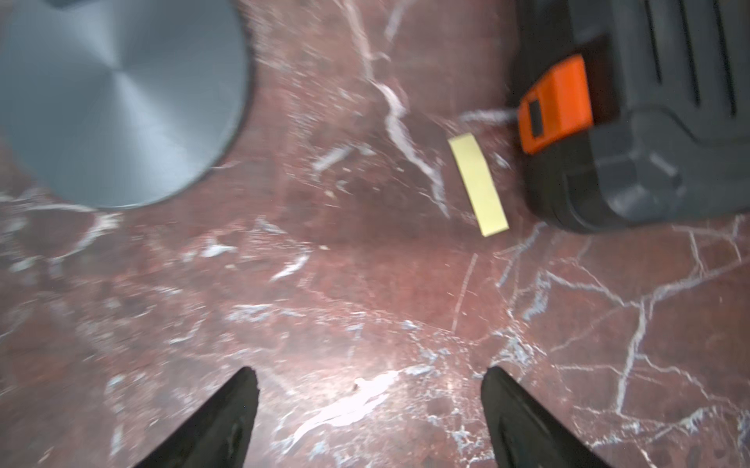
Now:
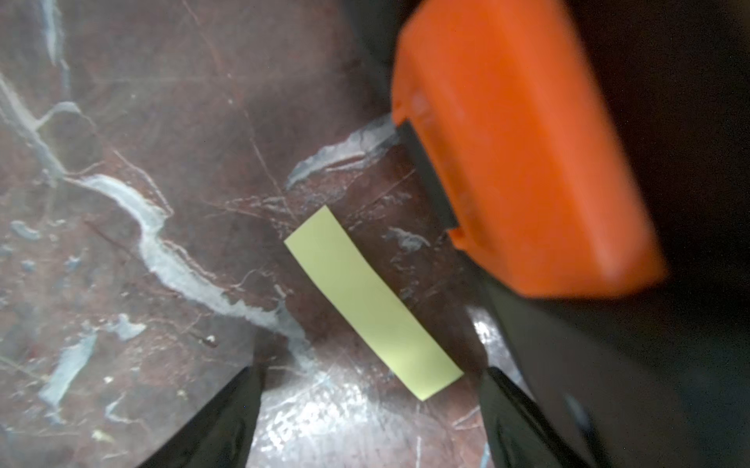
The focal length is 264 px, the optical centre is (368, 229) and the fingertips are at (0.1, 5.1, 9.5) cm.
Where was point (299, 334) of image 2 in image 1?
[440, 184]
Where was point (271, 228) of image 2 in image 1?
[445, 133]
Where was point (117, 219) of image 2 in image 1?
[384, 105]
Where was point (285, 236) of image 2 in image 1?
[449, 138]
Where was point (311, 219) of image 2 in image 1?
[463, 136]
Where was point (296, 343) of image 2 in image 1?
[437, 187]
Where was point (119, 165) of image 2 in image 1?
[394, 85]
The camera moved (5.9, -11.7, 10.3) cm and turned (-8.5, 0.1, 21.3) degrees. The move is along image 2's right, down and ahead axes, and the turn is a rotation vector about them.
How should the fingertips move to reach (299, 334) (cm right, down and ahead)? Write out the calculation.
Match in image 1: (440, 184)
Lens distortion: small
Corrected for the turn = (440, 184) rotated by (8.5, -0.1, -21.3) degrees = (413, 119)
Disparity in y = 119 - 334 = -215 px
Pixels from centre = 119 - 229 = -110 px
Depth = (focal length * move down - pixels from centre * move ahead) / disparity = (264 * (-11.7) - (-110) * 10.3) / (-215) = (-3088.8 - (-1133)) / (-215) = -1955.8 / (-215) = 9.1 cm
Right of the camera ~ -2.4 cm
Down from the camera ~ 3.4 cm
Offset = (right, down, depth) - fingertips = (-2.4, 3.4, 9.1) - (0.1, 5.1, 9.5) = (-2.5, -1.7, -0.4) cm
Between the fingers? maybe
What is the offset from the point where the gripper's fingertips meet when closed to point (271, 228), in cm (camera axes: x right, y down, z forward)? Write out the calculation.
Match in image 1: (445, 133)
Lens distortion: small
Corrected for the turn = (445, 133) rotated by (8.5, -0.1, -21.3) degrees = (400, 63)
Disparity in y = 63 - 228 = -165 px
Pixels from centre = 63 - 229 = -166 px
Depth = (focal length * move down - pixels from centre * move ahead) / disparity = (264 * (-11.7) - (-166) * 10.3) / (-165) = (-3088.8 - (-1709.8)) / (-165) = -1379 / (-165) = 8.4 cm
Right of the camera = (x - centre x) * depth / focal length = (271 - 368) * 8.4 / 264 = -3.1 cm
Down from the camera = (y - centre y) * depth / focal length = (228 - 229) * 8.4 / 264 = 0.0 cm
Offset = (right, down, depth) - fingertips = (-3.1, 0.0, 8.4) - (0.1, 5.1, 9.5) = (-3.2, -5.1, -1.1) cm
Between the fingers? no
